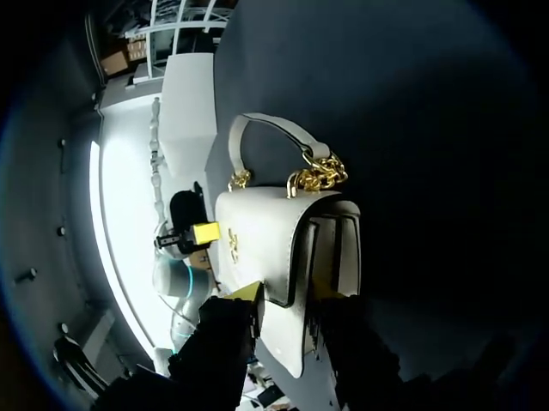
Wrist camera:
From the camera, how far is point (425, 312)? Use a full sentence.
The camera sees point (425, 312) at a depth of 0.060 m.
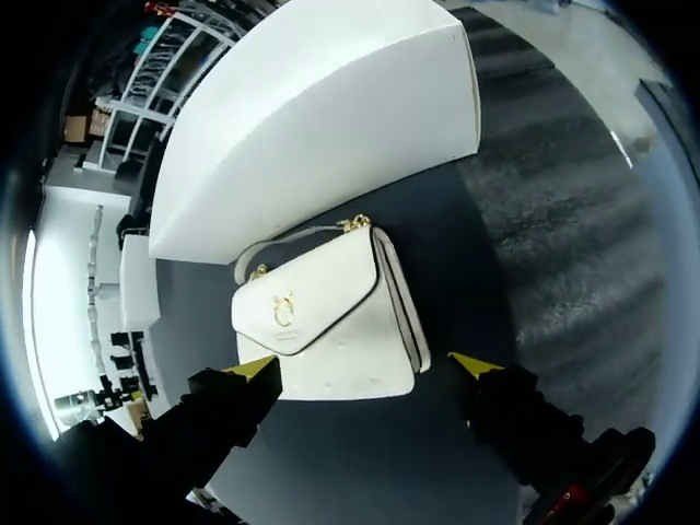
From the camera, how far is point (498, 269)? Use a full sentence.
The camera sees point (498, 269) at a depth of 0.175 m.
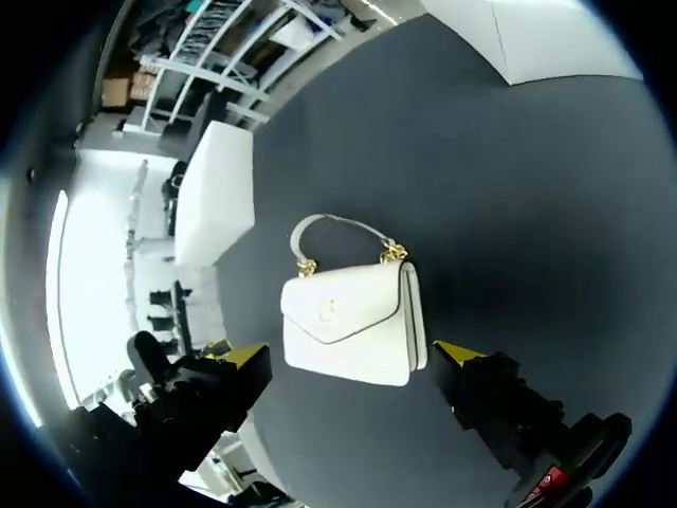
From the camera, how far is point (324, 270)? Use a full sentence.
The camera sees point (324, 270) at a depth of 0.351 m.
